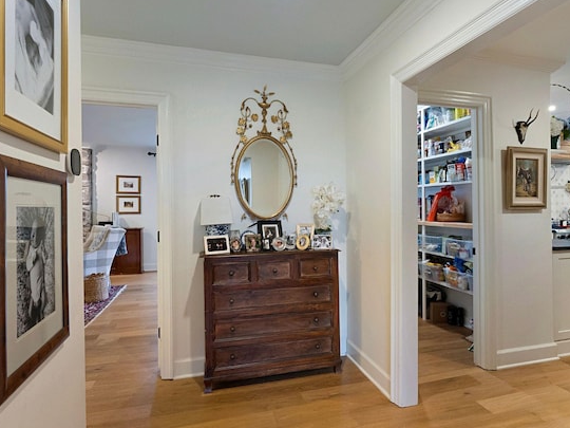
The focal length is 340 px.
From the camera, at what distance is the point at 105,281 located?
4.74 m

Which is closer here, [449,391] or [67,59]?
[67,59]

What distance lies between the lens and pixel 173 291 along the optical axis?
2.62m

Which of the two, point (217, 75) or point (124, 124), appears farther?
point (124, 124)

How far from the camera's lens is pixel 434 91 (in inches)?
97.4

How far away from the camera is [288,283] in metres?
2.46

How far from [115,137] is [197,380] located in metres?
4.64

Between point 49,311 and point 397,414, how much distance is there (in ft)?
6.28

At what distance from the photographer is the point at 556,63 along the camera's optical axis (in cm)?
265

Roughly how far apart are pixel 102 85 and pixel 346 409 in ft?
8.88

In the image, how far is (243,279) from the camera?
240 cm

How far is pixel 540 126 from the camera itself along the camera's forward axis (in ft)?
8.63

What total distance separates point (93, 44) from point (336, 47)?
171 cm

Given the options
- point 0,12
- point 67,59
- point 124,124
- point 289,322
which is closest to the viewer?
point 0,12

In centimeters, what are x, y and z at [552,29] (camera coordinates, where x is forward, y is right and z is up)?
(218, 183, 127)

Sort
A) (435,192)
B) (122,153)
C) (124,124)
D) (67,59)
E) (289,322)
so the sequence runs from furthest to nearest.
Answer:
1. (122,153)
2. (124,124)
3. (435,192)
4. (289,322)
5. (67,59)

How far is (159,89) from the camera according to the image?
2.55 metres

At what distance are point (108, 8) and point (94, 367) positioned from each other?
8.41 ft

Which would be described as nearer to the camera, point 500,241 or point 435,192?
point 500,241

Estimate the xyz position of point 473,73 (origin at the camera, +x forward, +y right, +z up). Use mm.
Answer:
(2533, 1474, 1097)

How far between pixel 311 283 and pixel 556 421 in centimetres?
163

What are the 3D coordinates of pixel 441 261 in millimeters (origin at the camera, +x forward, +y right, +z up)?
(3800, 1788, -538)

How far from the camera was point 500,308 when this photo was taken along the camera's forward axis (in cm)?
259
